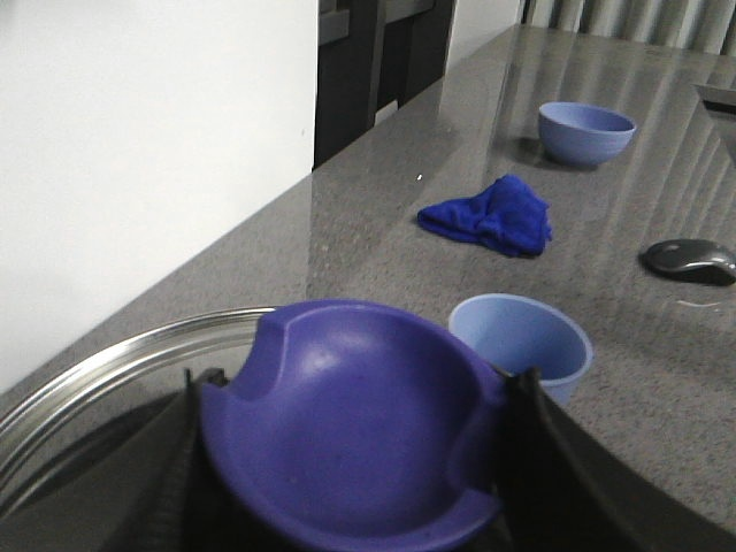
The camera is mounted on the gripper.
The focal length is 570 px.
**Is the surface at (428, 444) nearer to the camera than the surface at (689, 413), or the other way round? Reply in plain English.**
The closer one is the surface at (428, 444).

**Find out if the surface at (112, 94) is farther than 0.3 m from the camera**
Yes

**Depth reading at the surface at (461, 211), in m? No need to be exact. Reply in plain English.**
The depth is 0.68 m.

